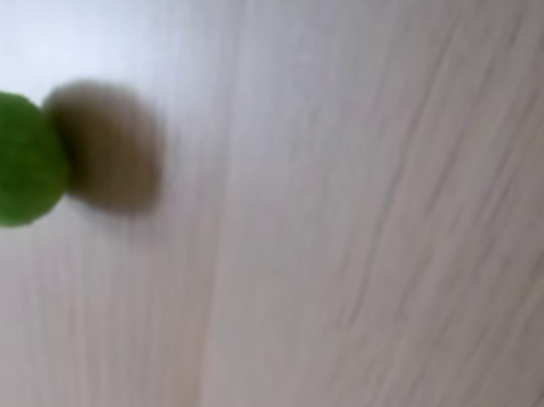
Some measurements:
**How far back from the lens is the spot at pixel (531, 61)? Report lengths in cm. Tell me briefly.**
20.7 centimeters or so.

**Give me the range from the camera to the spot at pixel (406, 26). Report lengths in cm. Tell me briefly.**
Around 23.2 centimeters.

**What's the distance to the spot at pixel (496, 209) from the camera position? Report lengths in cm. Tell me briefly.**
23.1 centimeters.

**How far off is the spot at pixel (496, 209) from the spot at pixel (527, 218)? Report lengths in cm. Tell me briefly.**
Approximately 0.9 centimeters.

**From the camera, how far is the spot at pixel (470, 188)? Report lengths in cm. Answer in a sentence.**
Its depth is about 23.5 centimeters.

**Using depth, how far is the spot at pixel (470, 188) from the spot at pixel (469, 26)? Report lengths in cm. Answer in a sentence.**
It comes to 4.5 centimeters.

